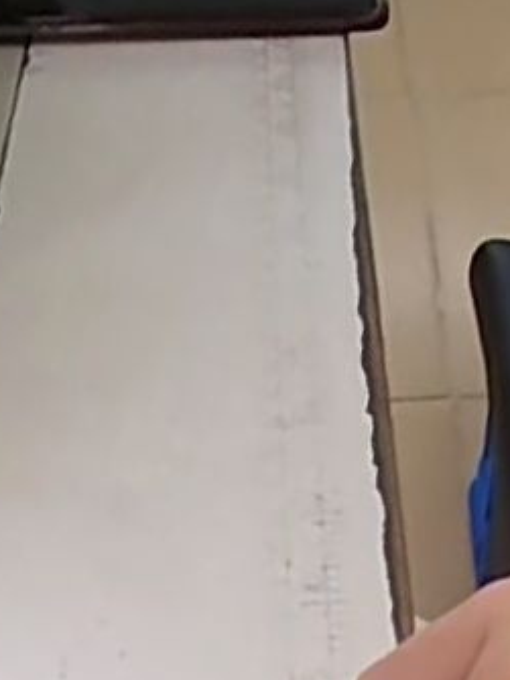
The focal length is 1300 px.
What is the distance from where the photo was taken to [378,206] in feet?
4.949

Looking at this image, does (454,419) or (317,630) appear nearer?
(317,630)

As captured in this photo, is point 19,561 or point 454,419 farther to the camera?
point 454,419

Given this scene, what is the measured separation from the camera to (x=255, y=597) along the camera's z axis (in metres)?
0.316

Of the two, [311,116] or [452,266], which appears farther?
[452,266]

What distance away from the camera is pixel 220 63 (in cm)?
45.7

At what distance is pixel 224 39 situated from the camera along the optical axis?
462 mm

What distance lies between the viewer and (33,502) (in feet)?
1.111

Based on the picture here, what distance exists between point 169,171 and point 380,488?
14.0 cm

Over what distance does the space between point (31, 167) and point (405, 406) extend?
0.924 metres

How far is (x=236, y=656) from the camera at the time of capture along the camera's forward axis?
0.998 feet

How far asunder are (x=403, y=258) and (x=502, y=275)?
1.323ft

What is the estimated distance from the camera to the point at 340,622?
0.310 metres

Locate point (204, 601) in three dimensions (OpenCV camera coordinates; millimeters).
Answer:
(-12, 62, 315)

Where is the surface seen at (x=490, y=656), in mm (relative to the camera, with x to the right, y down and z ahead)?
(39, 53, 218)

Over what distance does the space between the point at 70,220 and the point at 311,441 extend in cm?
11.7

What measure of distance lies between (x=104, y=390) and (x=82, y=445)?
0.019 m

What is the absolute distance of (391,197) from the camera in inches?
59.05

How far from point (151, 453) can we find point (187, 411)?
0.017 metres

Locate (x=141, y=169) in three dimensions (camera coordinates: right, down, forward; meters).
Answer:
(-0.037, -0.055, 0.422)

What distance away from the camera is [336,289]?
0.381 meters

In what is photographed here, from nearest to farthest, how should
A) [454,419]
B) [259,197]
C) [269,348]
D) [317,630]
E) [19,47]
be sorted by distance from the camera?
1. [317,630]
2. [269,348]
3. [259,197]
4. [19,47]
5. [454,419]

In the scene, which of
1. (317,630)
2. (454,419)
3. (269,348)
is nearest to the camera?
(317,630)
